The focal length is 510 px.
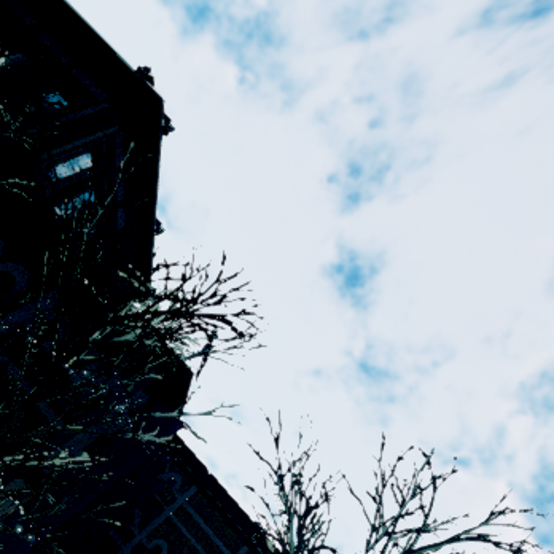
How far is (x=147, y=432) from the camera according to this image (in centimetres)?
1094

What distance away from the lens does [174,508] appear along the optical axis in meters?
25.0

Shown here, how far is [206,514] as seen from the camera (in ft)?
83.1

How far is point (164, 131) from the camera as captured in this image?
15.9m

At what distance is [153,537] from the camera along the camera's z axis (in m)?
24.3

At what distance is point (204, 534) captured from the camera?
24837 mm

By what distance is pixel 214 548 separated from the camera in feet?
80.6

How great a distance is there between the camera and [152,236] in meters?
19.8

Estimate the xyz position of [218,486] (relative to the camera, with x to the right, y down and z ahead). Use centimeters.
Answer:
(-302, 1119, 2607)

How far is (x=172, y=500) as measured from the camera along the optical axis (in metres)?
25.4
